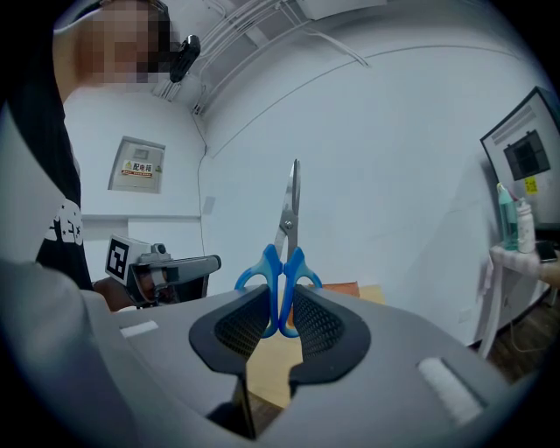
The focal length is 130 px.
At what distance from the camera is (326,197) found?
0.708 meters

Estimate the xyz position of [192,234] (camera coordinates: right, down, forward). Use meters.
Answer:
(-0.874, 0.133, 1.139)

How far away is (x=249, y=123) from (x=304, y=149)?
0.658m

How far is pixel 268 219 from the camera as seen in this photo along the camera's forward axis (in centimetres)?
91.6

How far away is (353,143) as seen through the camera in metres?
0.620

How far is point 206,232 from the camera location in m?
1.264

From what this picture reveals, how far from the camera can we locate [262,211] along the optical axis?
93.9 cm

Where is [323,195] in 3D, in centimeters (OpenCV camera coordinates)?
(23.4, -14.6, 71.9)

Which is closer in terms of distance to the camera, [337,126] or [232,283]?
[337,126]

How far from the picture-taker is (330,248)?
69.4 centimetres

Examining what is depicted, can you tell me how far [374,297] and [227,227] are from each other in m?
1.182

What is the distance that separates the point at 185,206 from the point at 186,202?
48 mm

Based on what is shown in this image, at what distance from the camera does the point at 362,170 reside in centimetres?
60.4

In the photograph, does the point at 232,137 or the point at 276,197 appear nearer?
the point at 276,197

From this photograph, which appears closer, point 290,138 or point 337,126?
point 337,126

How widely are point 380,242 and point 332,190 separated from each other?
0.372 meters

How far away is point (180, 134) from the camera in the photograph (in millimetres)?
1161
